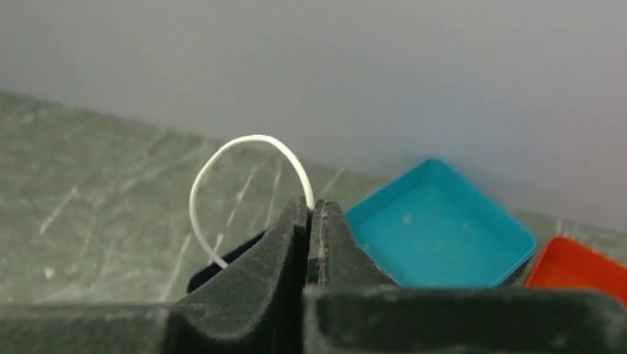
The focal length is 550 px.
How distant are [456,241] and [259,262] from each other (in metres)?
0.657

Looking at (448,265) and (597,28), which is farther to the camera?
(448,265)

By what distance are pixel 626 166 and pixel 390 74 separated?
1.031 feet

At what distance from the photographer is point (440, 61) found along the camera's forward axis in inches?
24.73

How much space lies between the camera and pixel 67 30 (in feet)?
2.515

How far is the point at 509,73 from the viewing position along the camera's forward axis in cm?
61.3

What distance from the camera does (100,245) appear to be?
71.0 cm

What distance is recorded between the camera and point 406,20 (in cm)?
60.3

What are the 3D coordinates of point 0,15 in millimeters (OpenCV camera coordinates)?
(-446, -231, 783)

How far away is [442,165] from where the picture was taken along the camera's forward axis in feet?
2.422

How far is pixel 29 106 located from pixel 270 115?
399 mm

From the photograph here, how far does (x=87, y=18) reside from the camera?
74.0 cm

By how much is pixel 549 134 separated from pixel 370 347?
27.21 inches

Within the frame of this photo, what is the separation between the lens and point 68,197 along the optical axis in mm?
759

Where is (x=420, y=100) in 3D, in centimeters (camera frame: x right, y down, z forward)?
(13.5, -9.7, 67.9)

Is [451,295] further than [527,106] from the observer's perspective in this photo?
No

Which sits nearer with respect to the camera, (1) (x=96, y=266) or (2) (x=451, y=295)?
(2) (x=451, y=295)
